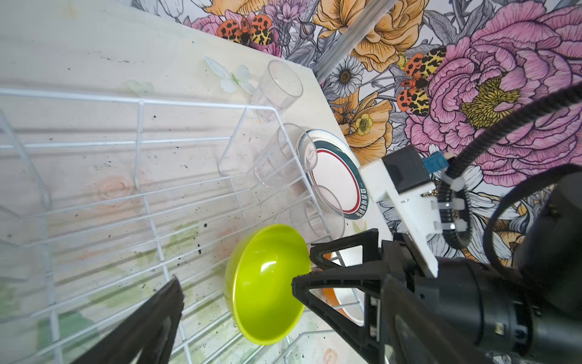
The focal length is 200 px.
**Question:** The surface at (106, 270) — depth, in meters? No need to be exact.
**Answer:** 0.21 meters

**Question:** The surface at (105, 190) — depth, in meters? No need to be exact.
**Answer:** 0.23 meters

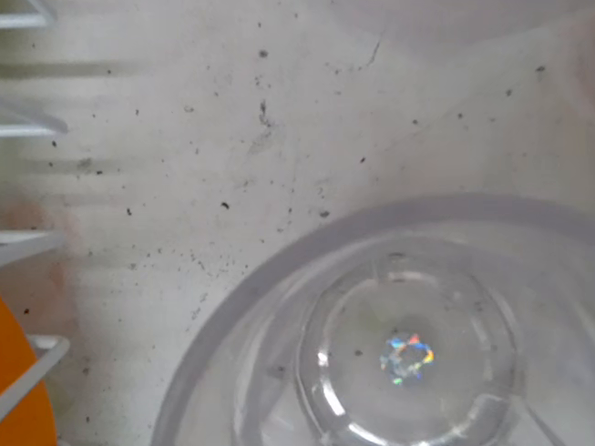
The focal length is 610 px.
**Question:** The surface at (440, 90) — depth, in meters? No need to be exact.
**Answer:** 0.16 meters

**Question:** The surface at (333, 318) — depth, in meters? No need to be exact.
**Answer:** 0.17 meters

